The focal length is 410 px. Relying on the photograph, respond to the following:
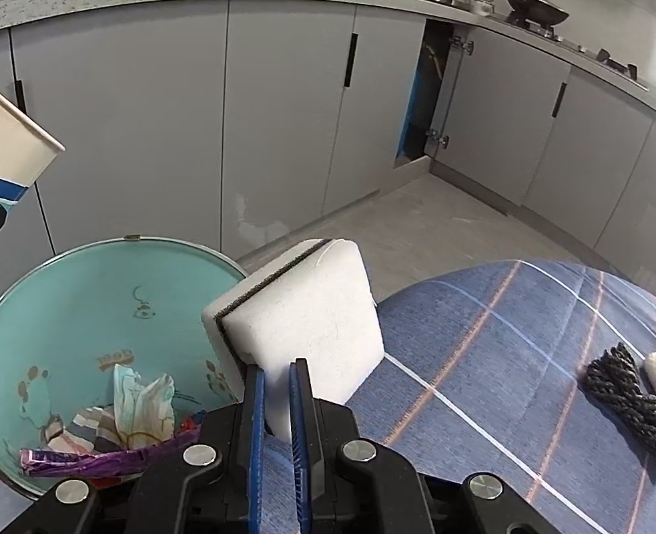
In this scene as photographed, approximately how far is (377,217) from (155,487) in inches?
58.05

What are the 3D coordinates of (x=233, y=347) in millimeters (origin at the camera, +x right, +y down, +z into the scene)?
(-29, 25, 123)

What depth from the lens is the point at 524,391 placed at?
0.788 ft

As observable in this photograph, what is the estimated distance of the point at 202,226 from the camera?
35.72 inches

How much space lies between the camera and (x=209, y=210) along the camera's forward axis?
2.943 ft

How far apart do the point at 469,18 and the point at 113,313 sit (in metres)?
1.609

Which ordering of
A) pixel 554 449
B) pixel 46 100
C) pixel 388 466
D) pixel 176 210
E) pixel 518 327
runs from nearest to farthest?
1. pixel 388 466
2. pixel 554 449
3. pixel 518 327
4. pixel 46 100
5. pixel 176 210

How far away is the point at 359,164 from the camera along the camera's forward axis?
4.288 feet

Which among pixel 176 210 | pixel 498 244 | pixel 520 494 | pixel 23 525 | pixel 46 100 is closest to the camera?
pixel 23 525

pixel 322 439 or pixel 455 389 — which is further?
pixel 455 389

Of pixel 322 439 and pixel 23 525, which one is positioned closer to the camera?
pixel 23 525

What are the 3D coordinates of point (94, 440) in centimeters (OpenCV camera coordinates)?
(-19.0, 14.6, 28.1)

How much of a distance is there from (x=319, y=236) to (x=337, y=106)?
442 millimetres

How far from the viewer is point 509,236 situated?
5.256 feet

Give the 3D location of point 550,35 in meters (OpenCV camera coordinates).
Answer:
(1.018, -0.996, 1.406)

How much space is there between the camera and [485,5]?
4.744 ft

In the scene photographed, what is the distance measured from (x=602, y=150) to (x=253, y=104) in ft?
4.406

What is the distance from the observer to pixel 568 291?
1.076 feet

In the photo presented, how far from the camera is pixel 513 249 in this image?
1531 millimetres

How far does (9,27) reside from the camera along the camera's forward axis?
352 mm

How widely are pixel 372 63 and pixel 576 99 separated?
34.79 inches

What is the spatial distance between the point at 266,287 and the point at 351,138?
112.8 cm

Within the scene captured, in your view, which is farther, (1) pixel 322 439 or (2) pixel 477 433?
(2) pixel 477 433
